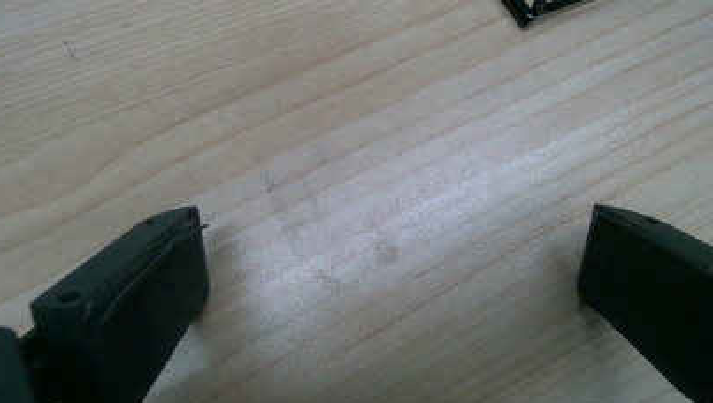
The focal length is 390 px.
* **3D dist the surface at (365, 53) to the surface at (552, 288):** 8.6 centimeters
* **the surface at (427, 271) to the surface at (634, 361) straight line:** 5.0 centimeters
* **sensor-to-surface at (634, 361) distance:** 8.7 centimeters
